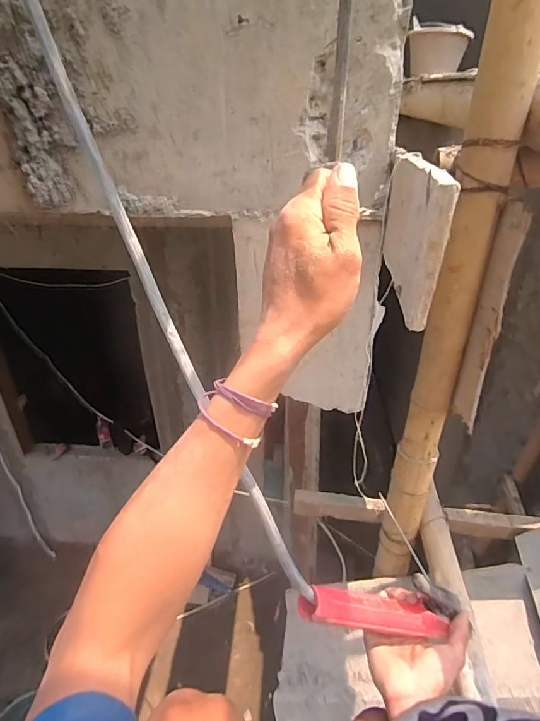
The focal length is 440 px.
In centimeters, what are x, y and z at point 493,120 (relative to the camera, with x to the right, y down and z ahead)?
(32.3, -34.6, 63.1)

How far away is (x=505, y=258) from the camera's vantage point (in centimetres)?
72.0

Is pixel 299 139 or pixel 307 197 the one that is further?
pixel 299 139

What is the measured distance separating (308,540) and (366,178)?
144.7 cm

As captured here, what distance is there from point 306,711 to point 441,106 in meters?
1.489

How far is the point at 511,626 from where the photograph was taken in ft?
3.325

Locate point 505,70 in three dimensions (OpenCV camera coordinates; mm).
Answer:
(318, -392, 590)

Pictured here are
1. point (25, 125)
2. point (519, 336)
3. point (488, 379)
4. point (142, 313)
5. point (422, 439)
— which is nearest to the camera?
point (25, 125)

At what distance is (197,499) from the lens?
0.287m

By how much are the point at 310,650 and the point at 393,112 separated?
4.025 feet

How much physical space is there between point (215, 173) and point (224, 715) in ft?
1.770

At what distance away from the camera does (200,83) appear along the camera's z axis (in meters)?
0.409

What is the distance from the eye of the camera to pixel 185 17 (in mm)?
382

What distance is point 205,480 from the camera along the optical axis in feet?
0.943

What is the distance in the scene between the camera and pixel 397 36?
1.273 ft

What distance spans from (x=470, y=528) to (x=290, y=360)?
1.139 meters

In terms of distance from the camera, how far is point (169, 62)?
40.3cm

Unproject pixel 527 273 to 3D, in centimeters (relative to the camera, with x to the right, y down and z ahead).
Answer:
(119.6, -40.3, 202.8)

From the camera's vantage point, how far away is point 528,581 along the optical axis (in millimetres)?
1048

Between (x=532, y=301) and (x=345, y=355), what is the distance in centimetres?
186.2

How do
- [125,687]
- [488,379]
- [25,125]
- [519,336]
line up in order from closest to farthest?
[125,687] < [25,125] < [519,336] < [488,379]

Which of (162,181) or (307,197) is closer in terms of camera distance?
(307,197)

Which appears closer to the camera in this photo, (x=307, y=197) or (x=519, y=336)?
(x=307, y=197)
